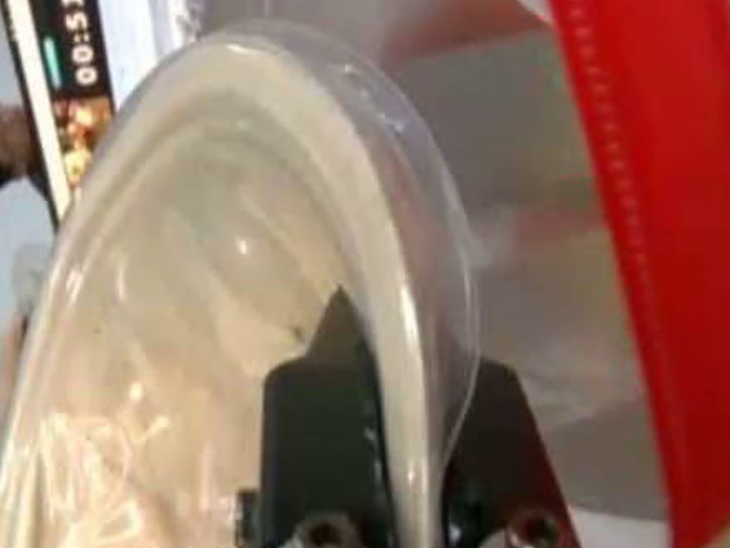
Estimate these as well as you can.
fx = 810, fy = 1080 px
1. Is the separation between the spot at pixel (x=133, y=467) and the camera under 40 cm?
Yes.
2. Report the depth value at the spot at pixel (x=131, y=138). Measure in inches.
6.9 in.
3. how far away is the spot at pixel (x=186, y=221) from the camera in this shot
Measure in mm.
177 mm.
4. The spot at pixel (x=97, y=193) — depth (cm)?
18.4 cm.
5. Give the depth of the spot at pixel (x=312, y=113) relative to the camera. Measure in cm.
14.3 cm.
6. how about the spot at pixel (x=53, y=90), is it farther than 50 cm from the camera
Yes.
